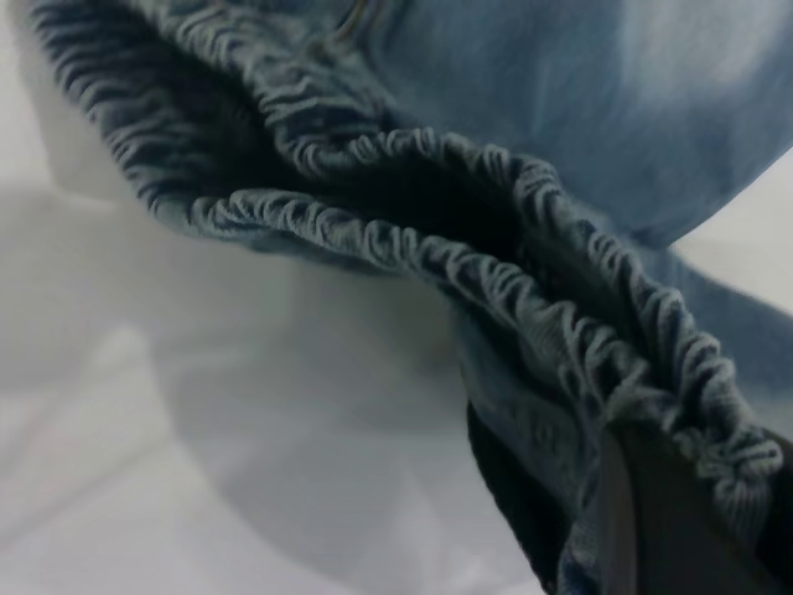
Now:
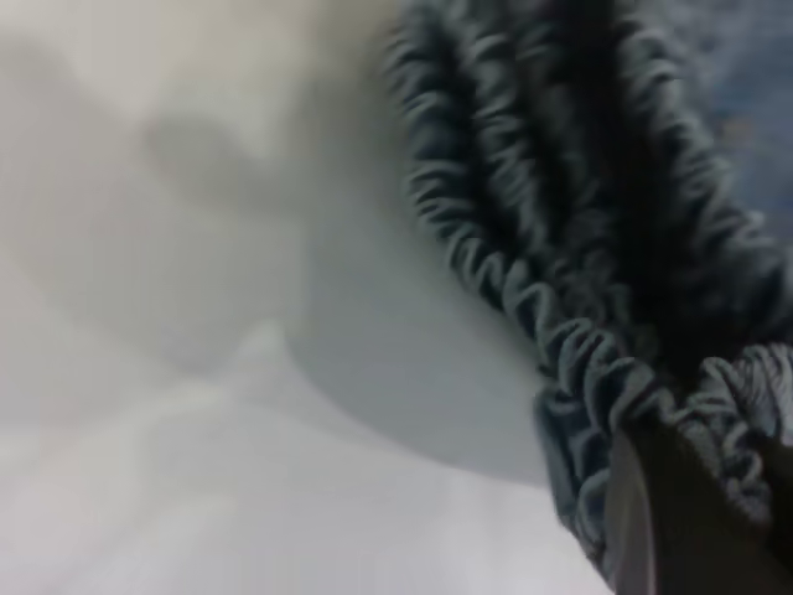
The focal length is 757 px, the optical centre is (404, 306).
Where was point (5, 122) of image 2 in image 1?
out of view
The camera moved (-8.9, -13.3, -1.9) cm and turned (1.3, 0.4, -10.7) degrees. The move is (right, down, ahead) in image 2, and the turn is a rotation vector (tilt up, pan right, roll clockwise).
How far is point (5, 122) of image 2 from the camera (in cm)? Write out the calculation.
Same point in image 1: out of view, so can't triangulate
Estimated depth ≈ 15.4 cm
